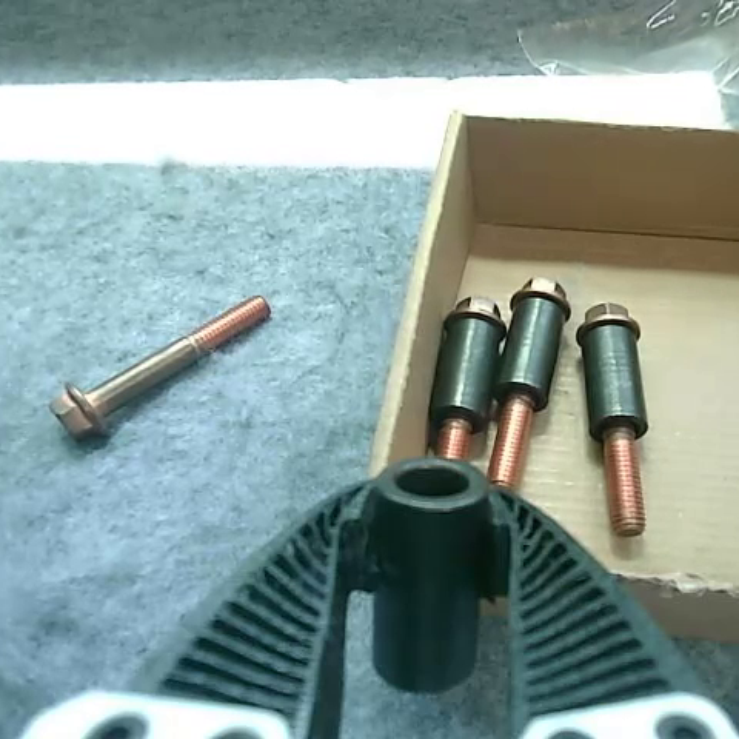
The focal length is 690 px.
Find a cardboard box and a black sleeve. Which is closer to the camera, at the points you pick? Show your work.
Cardboard box: at (417, 277), depth ≈ 19.2 cm
Black sleeve: at (424, 593), depth ≈ 11.5 cm
Compare the depths: 11.5 < 19.2
Closer: black sleeve
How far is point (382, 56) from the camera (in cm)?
34.6
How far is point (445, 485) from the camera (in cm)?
12.4
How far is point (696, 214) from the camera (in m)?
0.26
